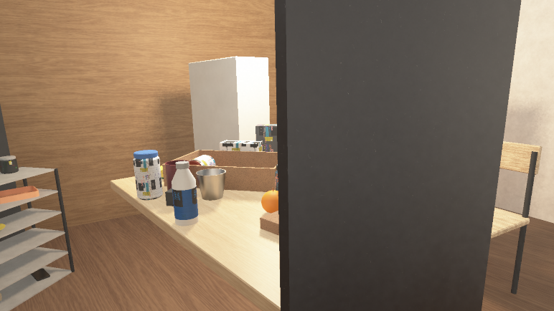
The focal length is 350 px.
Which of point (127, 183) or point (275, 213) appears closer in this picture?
point (275, 213)

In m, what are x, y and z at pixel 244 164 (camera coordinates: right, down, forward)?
(-0.127, 0.035, 1.337)

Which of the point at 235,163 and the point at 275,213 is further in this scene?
the point at 235,163

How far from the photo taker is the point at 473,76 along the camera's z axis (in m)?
0.716

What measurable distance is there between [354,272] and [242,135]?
1.811 m

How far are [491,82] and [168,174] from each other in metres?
0.876

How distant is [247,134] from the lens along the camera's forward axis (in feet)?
7.616

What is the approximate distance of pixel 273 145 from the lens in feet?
4.696

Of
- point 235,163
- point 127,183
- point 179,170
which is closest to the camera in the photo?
point 179,170

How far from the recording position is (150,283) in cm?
211.9

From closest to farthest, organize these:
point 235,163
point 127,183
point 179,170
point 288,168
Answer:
1. point 288,168
2. point 179,170
3. point 127,183
4. point 235,163

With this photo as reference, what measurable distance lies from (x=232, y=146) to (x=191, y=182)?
564mm

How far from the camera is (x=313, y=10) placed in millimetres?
417

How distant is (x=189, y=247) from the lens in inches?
29.24

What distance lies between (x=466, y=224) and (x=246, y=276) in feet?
1.786

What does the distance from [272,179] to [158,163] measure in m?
0.338

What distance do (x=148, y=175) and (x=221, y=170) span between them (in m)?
0.206

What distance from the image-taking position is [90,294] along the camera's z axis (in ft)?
6.599

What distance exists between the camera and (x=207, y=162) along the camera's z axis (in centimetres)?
121.2

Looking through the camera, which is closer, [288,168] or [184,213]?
[288,168]

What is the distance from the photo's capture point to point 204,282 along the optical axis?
2.116m

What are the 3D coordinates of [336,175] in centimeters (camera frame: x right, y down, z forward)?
(8.4, 2.8, 48.8)

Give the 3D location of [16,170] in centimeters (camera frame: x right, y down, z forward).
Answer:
(-155.5, 8.8, 206.4)
